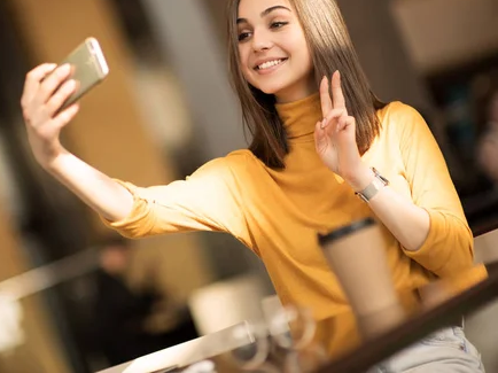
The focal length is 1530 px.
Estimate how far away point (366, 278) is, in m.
2.257
